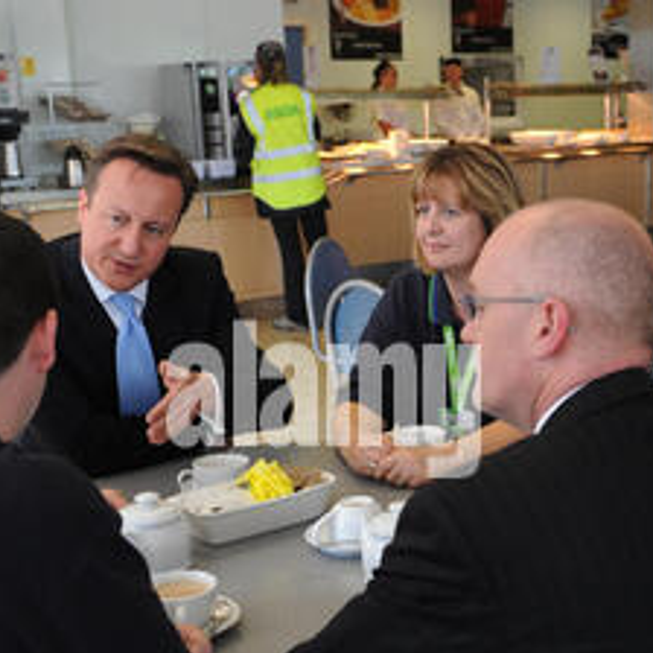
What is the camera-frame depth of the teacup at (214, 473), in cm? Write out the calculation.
Edges: (177, 475), (251, 463)
Actual size across the view ≈ 14.6 cm
Size in pixels = √((251 - 177)² + (475 - 463)²) = 75 px
Focal length ≈ 1120 px
Distance from the camera = focal length × actual size / size in pixels = 1120 × 14.6 / 75 = 218.0 cm
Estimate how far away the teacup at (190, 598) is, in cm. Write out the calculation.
Edges: (153, 584), (218, 584)
Actual size across the view ≈ 9.1 cm
Size in pixels = 218 - 153 = 65 px
Distance from the camera = focal length × actual size / size in pixels = 1120 × 9.1 / 65 = 156.8 cm
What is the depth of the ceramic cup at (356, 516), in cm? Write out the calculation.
Edges: (330, 510), (381, 510)
Actual size across the view ≈ 8.2 cm
Size in pixels = 381 - 330 = 51 px
Distance from the camera = focal length × actual size / size in pixels = 1120 × 8.2 / 51 = 180.1 cm
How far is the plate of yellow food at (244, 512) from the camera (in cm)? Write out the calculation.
Edges: (182, 510), (337, 483)
Actual size across the view ≈ 27.8 cm
Size in pixels = √((337 - 182)² + (510 - 483)²) = 157 px
Distance from the camera = focal length × actual size / size in pixels = 1120 × 27.8 / 157 = 198.3 cm
